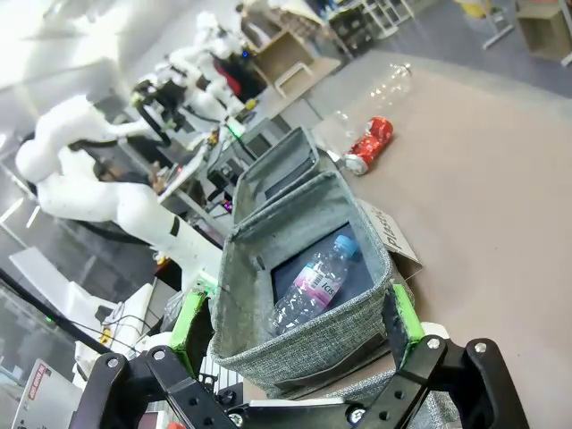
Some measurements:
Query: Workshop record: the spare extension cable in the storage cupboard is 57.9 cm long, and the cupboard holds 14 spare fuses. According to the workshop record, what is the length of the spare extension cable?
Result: The spare extension cable is 57.9 cm long.
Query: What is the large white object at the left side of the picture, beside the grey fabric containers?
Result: It is a white robotic arm.
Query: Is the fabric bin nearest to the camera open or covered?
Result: The nearest fabric bin is open at the top.
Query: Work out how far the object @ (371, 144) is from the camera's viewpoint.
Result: 595 mm.
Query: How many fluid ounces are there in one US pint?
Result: 16 fluid ounces
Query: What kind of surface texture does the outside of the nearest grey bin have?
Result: The outside of the bin has a woven, flecked fabric texture.
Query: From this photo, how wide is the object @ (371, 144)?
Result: 50 mm.
